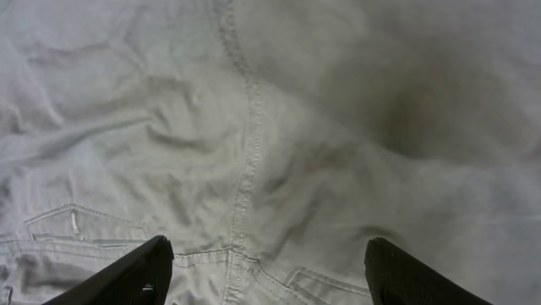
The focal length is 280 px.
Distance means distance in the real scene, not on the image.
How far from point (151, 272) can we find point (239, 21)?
13.3 centimetres

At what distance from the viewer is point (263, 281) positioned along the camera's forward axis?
0.181 metres

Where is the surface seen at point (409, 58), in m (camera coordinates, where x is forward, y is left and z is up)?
(0.136, -0.070, 0.046)

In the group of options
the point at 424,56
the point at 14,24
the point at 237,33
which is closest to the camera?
the point at 424,56

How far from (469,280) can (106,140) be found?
0.252 metres

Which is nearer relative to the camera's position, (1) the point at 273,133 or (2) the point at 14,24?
(1) the point at 273,133

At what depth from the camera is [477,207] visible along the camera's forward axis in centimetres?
14.3

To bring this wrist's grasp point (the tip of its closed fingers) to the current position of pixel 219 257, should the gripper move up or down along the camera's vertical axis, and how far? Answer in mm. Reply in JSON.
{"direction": "down", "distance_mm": 39}

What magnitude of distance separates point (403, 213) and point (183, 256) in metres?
0.150

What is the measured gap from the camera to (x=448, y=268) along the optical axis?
0.508 ft

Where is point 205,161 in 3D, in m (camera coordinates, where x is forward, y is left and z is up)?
(0.182, 0.041, -0.007)

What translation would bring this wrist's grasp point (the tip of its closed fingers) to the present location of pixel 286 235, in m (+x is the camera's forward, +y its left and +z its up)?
(0.079, -0.012, -0.018)

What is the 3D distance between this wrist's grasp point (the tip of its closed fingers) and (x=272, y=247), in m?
0.087

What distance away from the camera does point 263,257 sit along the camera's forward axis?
0.179 m

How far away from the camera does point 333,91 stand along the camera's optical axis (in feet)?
0.490

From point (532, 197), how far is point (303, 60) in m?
0.134

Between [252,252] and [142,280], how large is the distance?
4.49 inches

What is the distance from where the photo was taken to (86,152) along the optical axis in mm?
210

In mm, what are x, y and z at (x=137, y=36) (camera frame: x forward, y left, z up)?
(175, 84, 73)

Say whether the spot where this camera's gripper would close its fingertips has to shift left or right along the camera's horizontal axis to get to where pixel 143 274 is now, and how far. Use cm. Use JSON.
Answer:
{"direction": "left", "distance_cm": 3.4}

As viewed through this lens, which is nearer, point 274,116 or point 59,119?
point 274,116

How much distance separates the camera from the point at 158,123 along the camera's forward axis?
0.609ft

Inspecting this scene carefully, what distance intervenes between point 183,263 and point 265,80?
14.2 cm

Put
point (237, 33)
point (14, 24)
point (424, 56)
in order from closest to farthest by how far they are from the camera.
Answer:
point (424, 56)
point (237, 33)
point (14, 24)

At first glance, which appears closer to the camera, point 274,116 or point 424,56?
point 424,56

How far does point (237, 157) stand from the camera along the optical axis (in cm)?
17.5

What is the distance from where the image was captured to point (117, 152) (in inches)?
7.95
